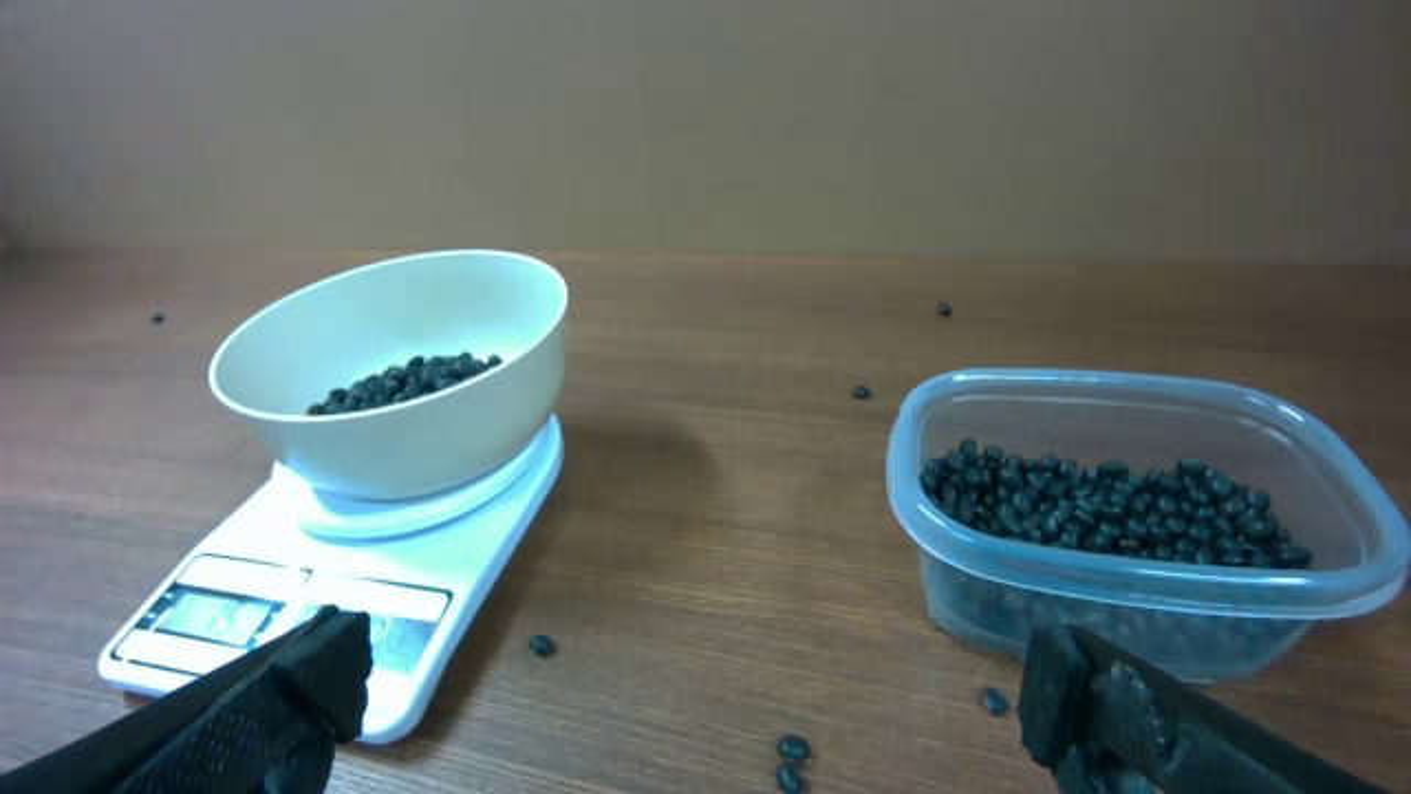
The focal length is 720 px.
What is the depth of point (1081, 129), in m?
0.511
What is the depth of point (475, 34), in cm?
57.8
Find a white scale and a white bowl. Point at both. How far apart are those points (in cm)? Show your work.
White scale: pixel (400, 561), depth ~ 32.3 cm
White bowl: pixel (448, 301), depth ~ 41.9 cm
Gap in the image plane ~ 13.1 cm
Depth gap = 41.9 - 32.3 = 9.6 cm
Total distance = sqrt(gap in the image plane**2 + depth gap**2) = sqrt(13.1**2 + 9.6**2) = 16.2 cm
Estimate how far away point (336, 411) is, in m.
0.363
